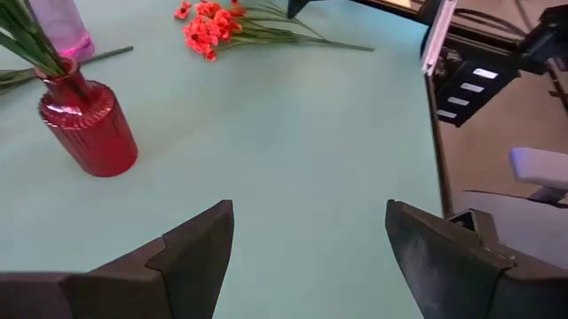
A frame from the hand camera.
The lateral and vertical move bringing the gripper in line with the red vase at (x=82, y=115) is 7 inches to the left and 0 inches up.
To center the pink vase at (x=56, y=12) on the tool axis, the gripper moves 11 inches to the left and 4 inches up.
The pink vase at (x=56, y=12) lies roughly 16 inches from the fingertips.
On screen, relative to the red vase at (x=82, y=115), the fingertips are lower.
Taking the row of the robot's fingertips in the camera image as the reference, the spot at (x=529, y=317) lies below it.
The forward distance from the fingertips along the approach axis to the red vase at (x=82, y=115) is 5 inches.
